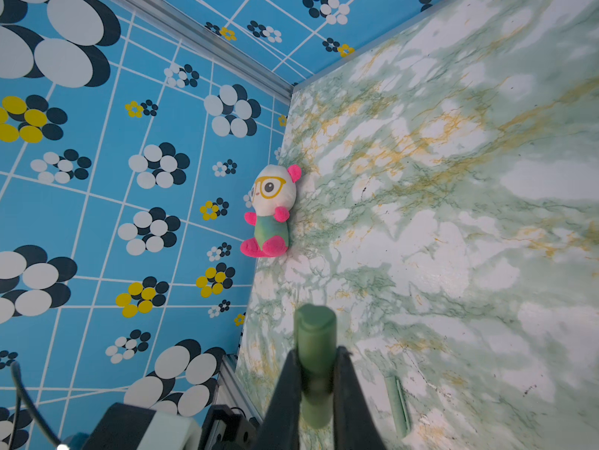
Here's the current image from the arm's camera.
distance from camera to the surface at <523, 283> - 22.3 centimeters
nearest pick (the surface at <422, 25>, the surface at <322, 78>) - the surface at <422, 25>
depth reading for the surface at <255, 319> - 61.4 centimeters
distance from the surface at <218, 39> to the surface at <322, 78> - 26.9 centimeters
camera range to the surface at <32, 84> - 46.4 centimeters
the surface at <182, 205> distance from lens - 62.1 centimeters
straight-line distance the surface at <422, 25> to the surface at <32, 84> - 66.6 centimeters
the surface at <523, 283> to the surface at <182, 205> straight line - 63.8 centimeters
